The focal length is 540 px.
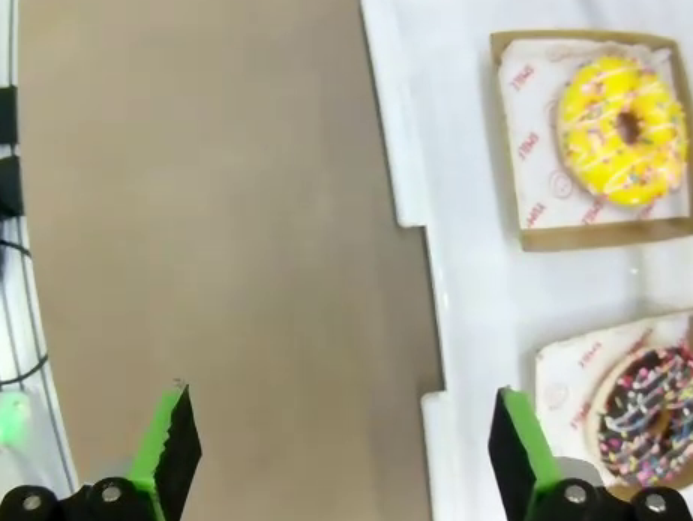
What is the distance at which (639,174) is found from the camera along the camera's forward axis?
0.294 metres

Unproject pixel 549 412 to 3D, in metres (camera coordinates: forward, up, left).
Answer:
(0.320, -0.096, -0.129)

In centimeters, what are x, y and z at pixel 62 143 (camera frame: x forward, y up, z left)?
(32.0, 7.7, 18.7)

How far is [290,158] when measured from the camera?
0.326 meters

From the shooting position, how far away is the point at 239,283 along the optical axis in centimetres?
32.8

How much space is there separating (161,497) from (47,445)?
0.473 metres

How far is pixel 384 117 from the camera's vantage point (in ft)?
0.981

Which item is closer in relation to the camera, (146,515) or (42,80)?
(146,515)

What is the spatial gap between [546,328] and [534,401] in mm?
47

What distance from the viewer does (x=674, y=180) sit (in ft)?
0.985

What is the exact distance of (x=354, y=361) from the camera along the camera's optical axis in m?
0.332

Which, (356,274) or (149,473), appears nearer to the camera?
(149,473)

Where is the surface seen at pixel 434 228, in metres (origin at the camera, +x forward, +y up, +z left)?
(0.312, 0.018, -0.051)

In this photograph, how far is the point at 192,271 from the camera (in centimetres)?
32.6

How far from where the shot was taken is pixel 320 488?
1.096 ft

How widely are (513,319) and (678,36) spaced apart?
0.242 meters

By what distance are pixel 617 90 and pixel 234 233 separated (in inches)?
9.88

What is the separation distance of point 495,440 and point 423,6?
0.271 metres

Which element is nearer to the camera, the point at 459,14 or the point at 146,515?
the point at 146,515

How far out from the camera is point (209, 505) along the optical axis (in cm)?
33.2

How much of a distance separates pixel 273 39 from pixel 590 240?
0.234 metres
